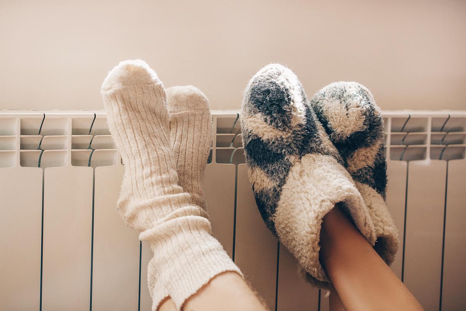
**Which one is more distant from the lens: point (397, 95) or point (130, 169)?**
point (397, 95)

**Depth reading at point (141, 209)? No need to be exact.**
about 0.52 metres

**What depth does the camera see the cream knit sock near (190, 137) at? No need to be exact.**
about 0.63 metres

